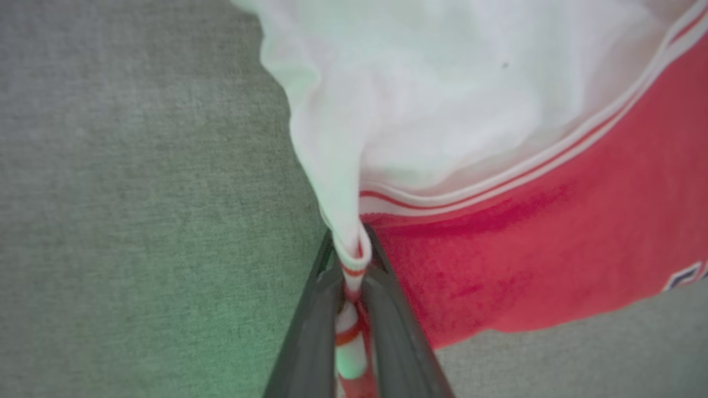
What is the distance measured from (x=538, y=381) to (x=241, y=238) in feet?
0.524

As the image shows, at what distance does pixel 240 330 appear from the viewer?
0.109 meters

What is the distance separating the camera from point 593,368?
134 millimetres

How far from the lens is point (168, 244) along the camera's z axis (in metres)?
0.102

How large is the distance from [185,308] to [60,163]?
0.072 metres

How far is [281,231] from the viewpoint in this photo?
4.21 inches

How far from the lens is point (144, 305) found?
0.103 meters

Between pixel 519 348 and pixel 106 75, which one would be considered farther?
pixel 519 348

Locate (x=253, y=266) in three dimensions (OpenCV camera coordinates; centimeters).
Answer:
(-3.9, 3.0, 10.7)

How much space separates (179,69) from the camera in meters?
0.098

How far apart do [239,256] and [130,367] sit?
0.066 meters

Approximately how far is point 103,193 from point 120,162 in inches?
0.53

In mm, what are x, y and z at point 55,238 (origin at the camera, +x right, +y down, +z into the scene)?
(-113, 19, 97)

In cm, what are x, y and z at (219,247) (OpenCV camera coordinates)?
(-5.1, 2.2, 10.4)

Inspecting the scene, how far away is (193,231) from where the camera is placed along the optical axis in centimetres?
10.3

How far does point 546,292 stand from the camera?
4.24 inches

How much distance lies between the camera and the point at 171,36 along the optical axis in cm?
9.7

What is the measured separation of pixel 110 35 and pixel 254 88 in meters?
0.055

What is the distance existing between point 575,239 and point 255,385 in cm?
14.6
